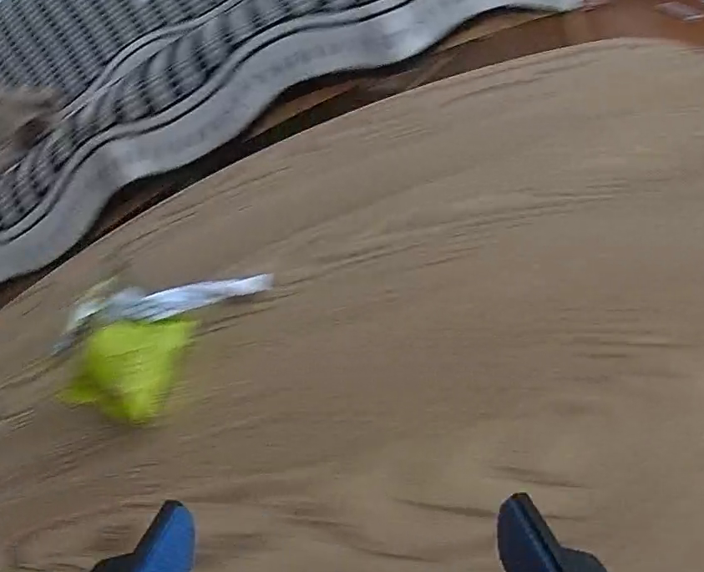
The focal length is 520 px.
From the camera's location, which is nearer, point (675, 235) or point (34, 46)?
point (675, 235)

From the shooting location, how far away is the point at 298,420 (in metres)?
0.270

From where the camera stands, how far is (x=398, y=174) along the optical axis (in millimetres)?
387

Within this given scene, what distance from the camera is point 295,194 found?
0.425 m

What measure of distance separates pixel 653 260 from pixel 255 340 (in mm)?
246

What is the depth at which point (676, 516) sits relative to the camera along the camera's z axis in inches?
6.40

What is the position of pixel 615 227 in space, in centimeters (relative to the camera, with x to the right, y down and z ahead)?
(15.4, -4.0, 27.5)

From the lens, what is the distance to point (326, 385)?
10.97 inches

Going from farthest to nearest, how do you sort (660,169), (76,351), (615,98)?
(76,351) > (615,98) > (660,169)

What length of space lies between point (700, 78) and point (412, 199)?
11.35 inches

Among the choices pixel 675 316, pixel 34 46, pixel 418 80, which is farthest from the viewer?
pixel 34 46

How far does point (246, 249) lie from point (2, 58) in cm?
141.4

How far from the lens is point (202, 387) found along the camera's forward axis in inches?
12.43

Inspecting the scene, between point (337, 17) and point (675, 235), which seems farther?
point (337, 17)

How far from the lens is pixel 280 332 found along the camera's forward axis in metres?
0.321

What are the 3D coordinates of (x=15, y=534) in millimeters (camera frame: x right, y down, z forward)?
(-264, 179, 299)

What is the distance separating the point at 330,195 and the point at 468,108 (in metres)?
0.144

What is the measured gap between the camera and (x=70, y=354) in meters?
0.419

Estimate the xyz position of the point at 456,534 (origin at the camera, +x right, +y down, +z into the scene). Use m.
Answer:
(0.045, 0.104, 0.196)

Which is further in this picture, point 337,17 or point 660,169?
point 337,17

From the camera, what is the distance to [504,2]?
2.951 feet

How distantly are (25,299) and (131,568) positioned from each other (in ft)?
1.995

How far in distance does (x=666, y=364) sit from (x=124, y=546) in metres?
0.314
